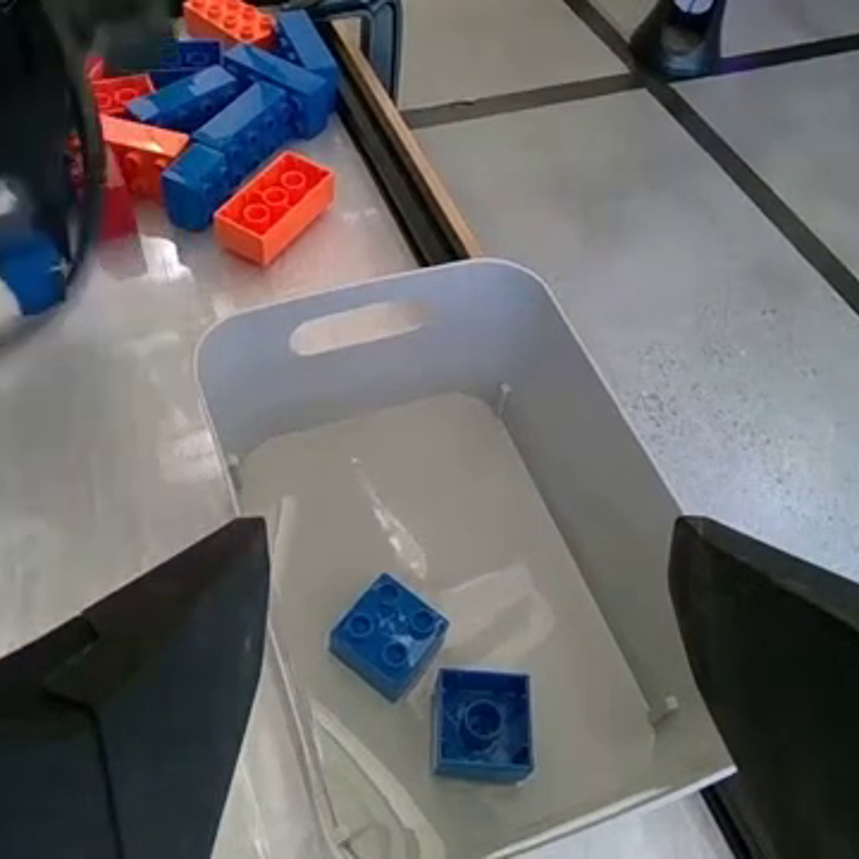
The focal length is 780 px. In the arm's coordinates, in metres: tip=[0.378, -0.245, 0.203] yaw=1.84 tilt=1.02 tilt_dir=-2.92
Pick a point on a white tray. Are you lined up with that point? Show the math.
White tray: at (583, 409)
Spot straight below the gripper: (376, 834)
Offset right in the image: about 0.069 m
Offset up in the image: about 0.130 m
Image right, in the arm's axes = (cos(yaw), sin(yaw)) = (cos(1.84), sin(1.84)) = (-0.266, 0.964)
Image up, in the arm's axes = (-sin(yaw), cos(yaw)) = (-0.964, -0.266)
Move = offset right * image right + offset up * image up = 0.069 * (-0.266, 0.964) + 0.130 * (-0.964, -0.266) = (-0.144, 0.032) m
New position = tip + move = (0.378, -0.245) + (-0.144, 0.032) = (0.234, -0.213) m
Length of the move = sqrt((-0.144)^2 + 0.032^2) = 0.148 m
Lined up (within 0.02 m)? 0.148 >= 0.02, so no
